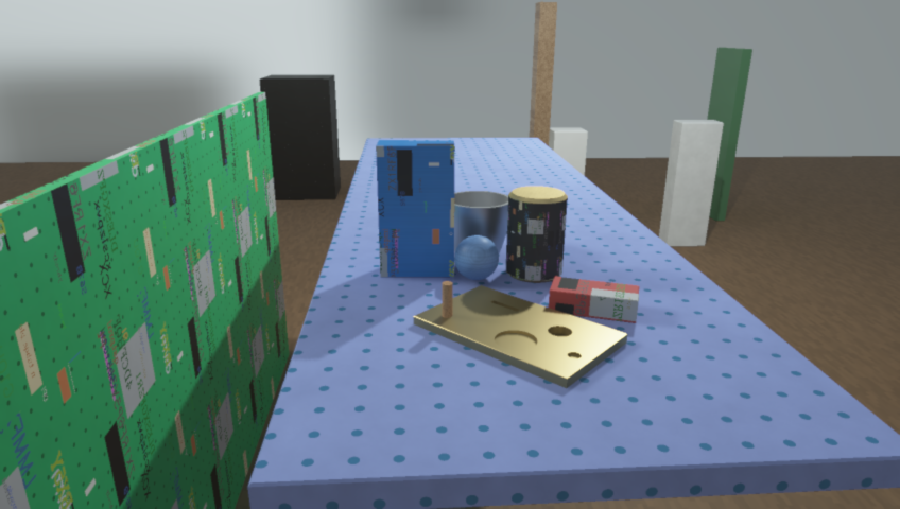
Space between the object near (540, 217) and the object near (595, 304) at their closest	4.2 cm
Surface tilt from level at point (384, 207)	90°
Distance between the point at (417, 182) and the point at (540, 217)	15.6 cm
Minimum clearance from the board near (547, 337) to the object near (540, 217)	6.0 cm
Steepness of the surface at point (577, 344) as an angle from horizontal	0°
